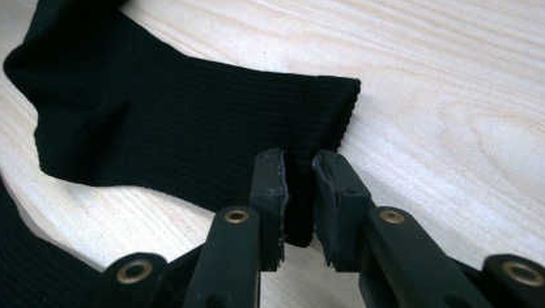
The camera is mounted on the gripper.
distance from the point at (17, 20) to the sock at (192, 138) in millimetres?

187 mm.

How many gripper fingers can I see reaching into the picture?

There are two gripper fingers in view.

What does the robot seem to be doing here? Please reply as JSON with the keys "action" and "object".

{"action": "gripping or about to grip the cuff", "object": "black sock"}

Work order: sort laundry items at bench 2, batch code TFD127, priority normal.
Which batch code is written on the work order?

Batch code TFD127

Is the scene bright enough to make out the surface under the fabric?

Yes, the light is bright enough to show the pale wood grain clearly.

